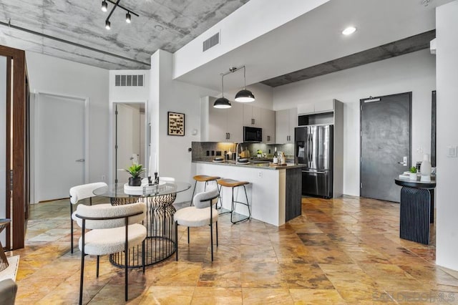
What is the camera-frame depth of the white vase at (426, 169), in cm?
290.2
